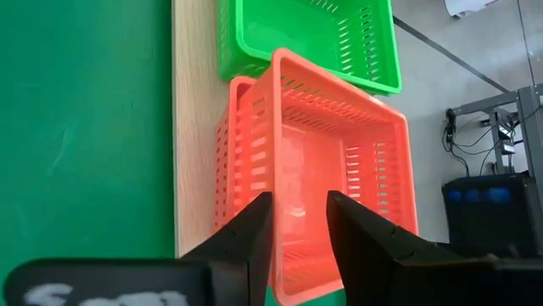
The side-to-side move that centers the gripper on the red-orange basket at <314, 139> is 1.0 inches to the right.
Along where the gripper points, the separation between its tips and the red-orange basket at <314, 139> is 5.5 inches.
Counting only the direction the gripper points, the green basket at <336, 31> is ahead of the jaw tips by 8.7 inches.
To aim the arm at the green basket at <336, 31>, jog it 2.2 inches to the right and 3.0 inches up.
